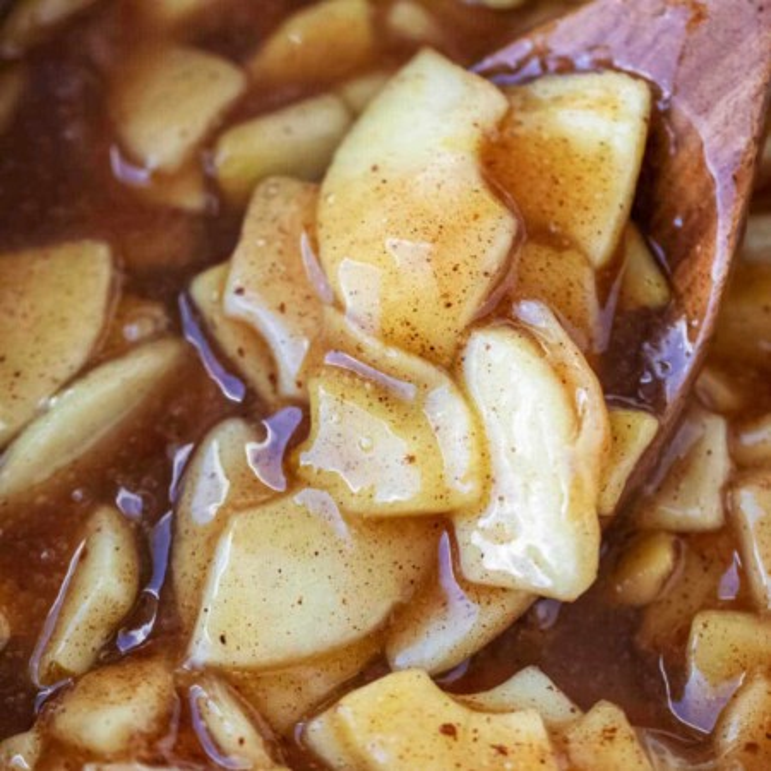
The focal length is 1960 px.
The longest visible dimension of the diced apple piece seen at [418, 209] is 3.8 centimetres.
The width of the diced apple piece seen at [418, 209] is 2.5 centimetres.
From the lens, the diced apple piece seen at [418, 209] is about 25.1 centimetres away.
